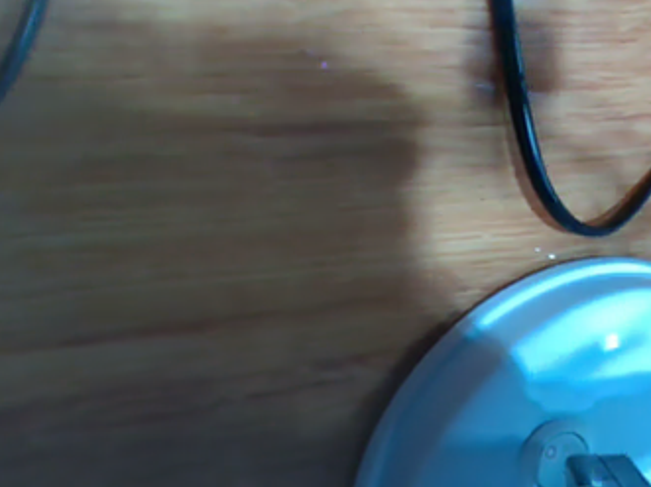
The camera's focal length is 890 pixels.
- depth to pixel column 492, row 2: 0.209 meters
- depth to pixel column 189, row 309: 0.204 meters
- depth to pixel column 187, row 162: 0.195 meters
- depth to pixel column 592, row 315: 0.223 meters
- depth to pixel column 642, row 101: 0.235 meters
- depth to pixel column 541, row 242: 0.235 meters
